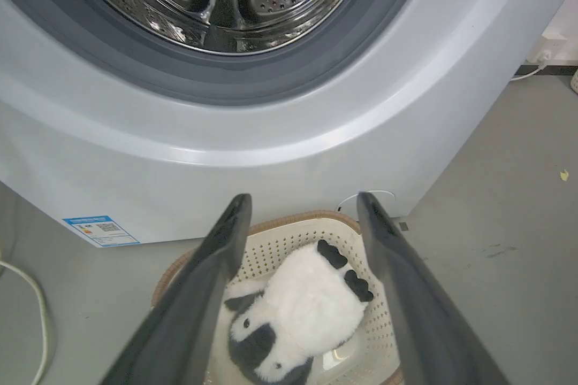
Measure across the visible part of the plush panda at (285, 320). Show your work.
Actual size: about 20.4 cm
Edges: (235, 364), (348, 265)
Apparent size = sqrt((348 - 235)^2 + (364 - 265)^2) = 150 px
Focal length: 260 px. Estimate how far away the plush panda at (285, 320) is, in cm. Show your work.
Distance = focal length * actual size / apparent size = 260 * 20.4 / 150 = 35.4 cm
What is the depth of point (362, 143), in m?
0.34
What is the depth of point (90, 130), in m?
0.28
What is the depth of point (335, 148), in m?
0.34
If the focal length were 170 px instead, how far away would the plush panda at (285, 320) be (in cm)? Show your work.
Distance = focal length * actual size / apparent size = 170 * 20.4 / 150 = 23.1 cm
